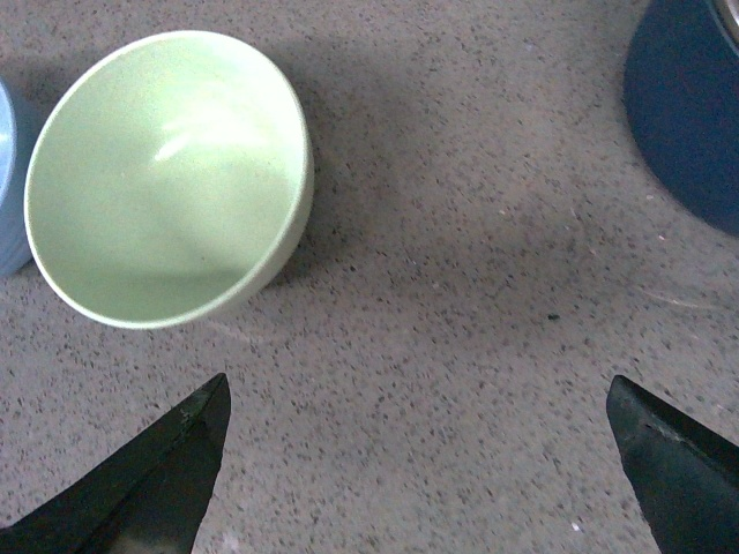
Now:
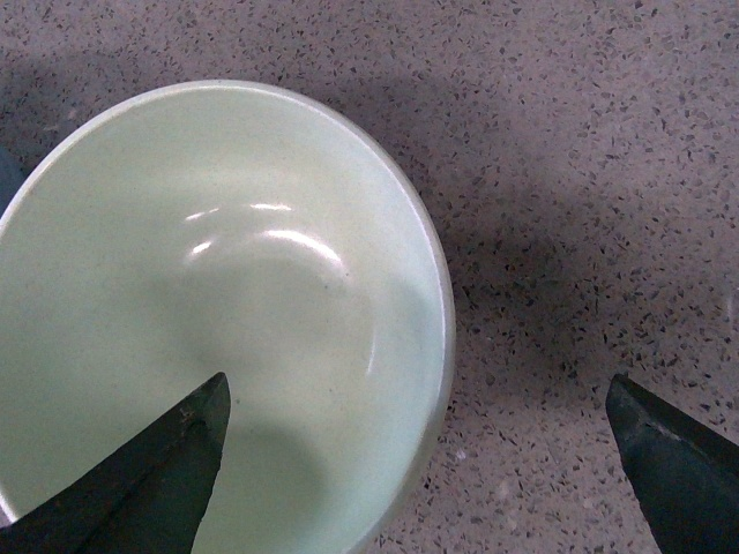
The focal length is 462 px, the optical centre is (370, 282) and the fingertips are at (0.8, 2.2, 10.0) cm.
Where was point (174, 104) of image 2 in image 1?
[145, 51]
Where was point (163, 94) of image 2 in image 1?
[137, 45]
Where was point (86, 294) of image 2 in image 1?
[93, 191]
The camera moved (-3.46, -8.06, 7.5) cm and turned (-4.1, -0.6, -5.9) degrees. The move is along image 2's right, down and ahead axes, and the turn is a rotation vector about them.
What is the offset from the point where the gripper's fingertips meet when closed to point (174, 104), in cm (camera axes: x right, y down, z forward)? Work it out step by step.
Match in image 1: (145, 51)
Lens distortion: small
With the camera's turn undone = (145, 51) rotated by (4.1, 0.6, 5.9) degrees = (169, -14)
Shift in y = -14 − 104 = -118 px
Pixels from centre = -14 − 282 = -296 px
Depth = (focal length × move down − pixels from centre × move ahead) / shift = (462 × (-8.06) − (-296) × 7.5) / (-118) = (-3723.72 − (-2220)) / (-118) = -1503.72 / (-118) = 12.7 cm
Right of the camera = (x − centre x) × depth / focal length = (174 − 370) × 12.7 / 462 = -5.4 cm
Down from the camera = (y − centre y) × depth / focal length = (104 − 282) × 12.7 / 462 = -4.9 cm
From the fingertips = (right, down, depth) − fingertips = (-5.4, -4.9, 12.7) − (0.8, 2.2, 10.0) = (-6.2, -7.1, 2.7) cm
Would the fingertips close on that exact spot? no
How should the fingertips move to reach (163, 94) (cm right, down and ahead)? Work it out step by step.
Match in image 1: (137, 45)
Lens distortion: small
With the camera's turn undone = (137, 45) rotated by (4.1, 0.6, 5.9) degrees = (161, -21)
Shift in y = -21 − 94 = -115 px
Pixels from centre = -21 − 282 = -303 px
Depth = (focal length × move down − pixels from centre × move ahead) / shift = (462 × (-8.06) − (-303) × 7.5) / (-115) = (-3723.72 − (-2272.5)) / (-115) = -1451.22 / (-115) = 12.6 cm
Right of the camera = (x − centre x) × depth / focal length = (163 − 370) × 12.6 / 462 = -5.6 cm
Down from the camera = (y − centre y) × depth / focal length = (94 − 282) × 12.6 / 462 = -5.1 cm
From the fingertips = (right, down, depth) − fingertips = (-5.6, -5.1, 12.6) − (0.8, 2.2, 10.0) = (-6.4, -7.3, 2.6) cm
Would the fingertips close on that exact spot? no
